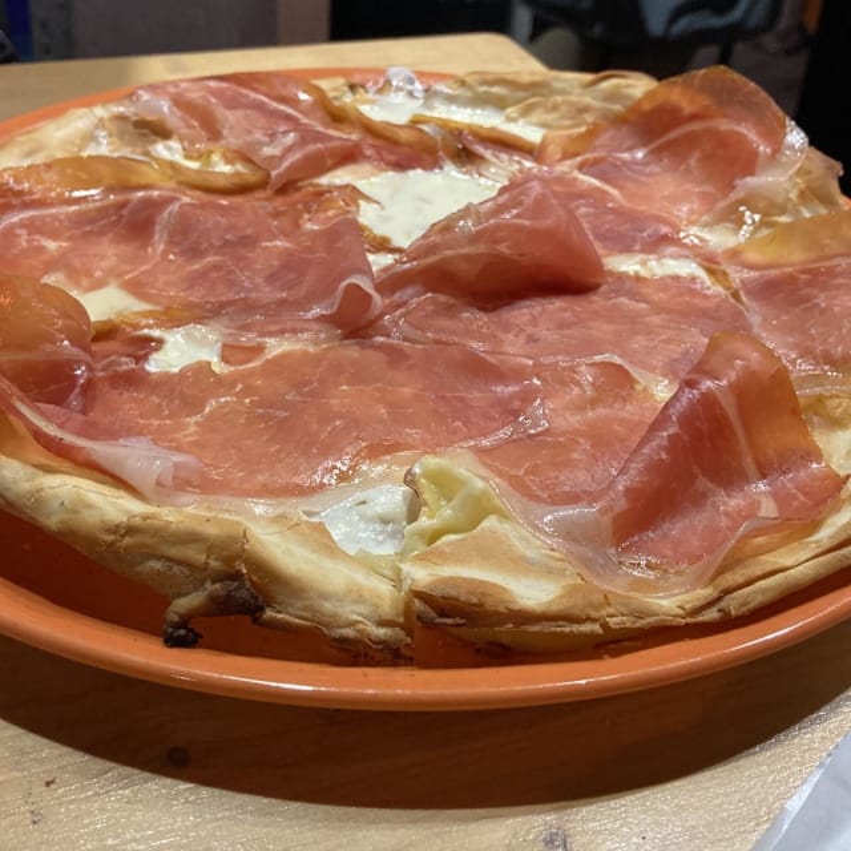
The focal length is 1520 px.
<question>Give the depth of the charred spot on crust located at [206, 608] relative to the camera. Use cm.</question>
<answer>That's 38.7 cm.</answer>
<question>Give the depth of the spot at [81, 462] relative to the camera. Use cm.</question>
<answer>That's 41.4 cm.</answer>
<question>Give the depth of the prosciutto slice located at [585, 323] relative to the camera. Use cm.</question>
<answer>That's 52.7 cm.</answer>
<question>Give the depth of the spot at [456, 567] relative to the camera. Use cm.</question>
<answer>That's 39.9 cm.</answer>
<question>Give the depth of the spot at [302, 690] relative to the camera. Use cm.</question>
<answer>That's 37.8 cm.</answer>
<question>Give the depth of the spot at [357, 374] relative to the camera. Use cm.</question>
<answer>That's 48.1 cm.</answer>
